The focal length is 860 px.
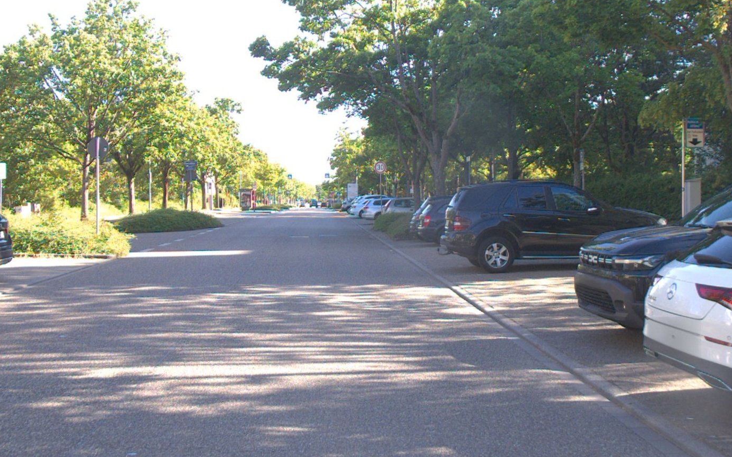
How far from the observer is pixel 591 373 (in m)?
7.55

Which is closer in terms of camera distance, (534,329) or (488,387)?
(488,387)

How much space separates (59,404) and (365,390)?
7.74ft

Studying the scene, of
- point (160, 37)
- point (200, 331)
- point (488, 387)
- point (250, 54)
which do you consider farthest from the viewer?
point (160, 37)

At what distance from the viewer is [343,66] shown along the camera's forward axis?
30.0 m

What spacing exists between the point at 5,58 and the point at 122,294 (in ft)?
110

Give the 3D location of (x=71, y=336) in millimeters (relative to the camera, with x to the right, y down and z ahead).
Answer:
(-3243, 1135, 9364)

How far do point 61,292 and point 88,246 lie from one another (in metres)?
8.38

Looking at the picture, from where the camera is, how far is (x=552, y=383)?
7.25 meters

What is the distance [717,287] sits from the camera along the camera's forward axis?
5.63 metres

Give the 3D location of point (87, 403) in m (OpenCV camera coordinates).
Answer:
(-2.06, 1.24, 6.33)

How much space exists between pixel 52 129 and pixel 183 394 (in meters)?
38.8

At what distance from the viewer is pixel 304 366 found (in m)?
7.76

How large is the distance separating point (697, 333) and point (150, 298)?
893 centimetres

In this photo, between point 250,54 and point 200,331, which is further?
point 250,54

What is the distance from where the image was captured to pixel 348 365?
7870mm

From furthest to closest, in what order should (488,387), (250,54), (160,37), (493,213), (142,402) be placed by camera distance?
(160,37) → (250,54) → (493,213) → (488,387) → (142,402)

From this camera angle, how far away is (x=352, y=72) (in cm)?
3264

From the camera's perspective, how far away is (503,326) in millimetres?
10337

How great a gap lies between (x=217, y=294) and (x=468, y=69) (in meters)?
21.7

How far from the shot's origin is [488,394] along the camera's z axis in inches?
269

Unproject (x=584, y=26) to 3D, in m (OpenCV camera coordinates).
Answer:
(4.48, -3.96, 17.58)
